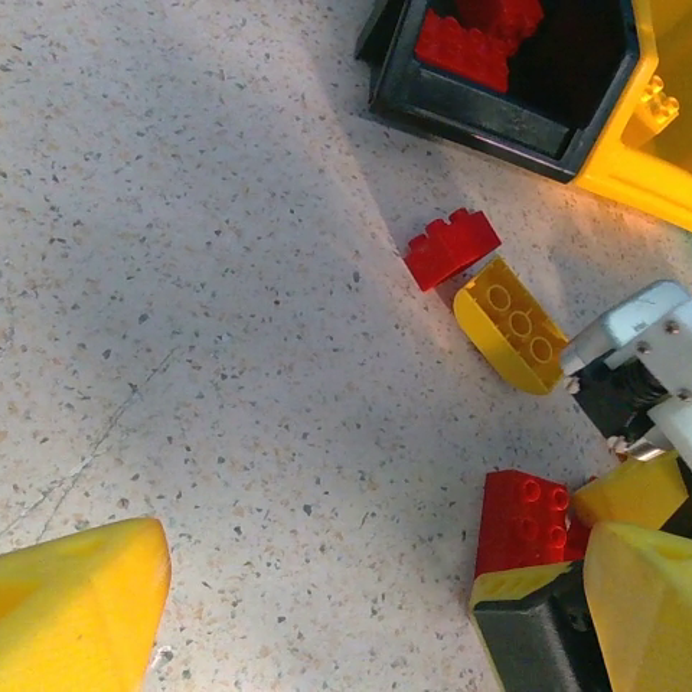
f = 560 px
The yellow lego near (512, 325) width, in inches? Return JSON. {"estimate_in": 1.5}
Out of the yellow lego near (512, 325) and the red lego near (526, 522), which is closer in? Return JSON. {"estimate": "red lego"}
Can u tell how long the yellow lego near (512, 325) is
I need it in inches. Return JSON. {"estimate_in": 2.5}
